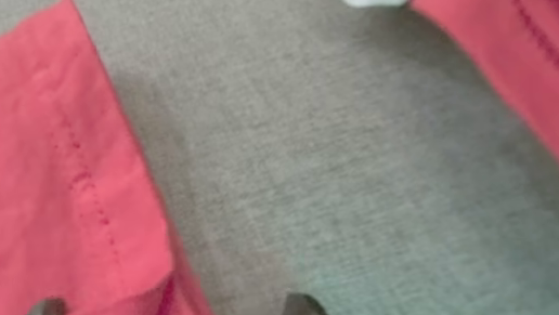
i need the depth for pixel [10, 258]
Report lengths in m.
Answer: ~0.105 m
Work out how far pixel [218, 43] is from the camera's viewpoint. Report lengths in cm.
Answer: ~16.5 cm
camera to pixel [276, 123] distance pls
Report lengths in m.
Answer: ~0.137 m
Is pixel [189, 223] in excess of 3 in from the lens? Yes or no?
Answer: yes
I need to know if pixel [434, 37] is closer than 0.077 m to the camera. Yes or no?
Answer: no
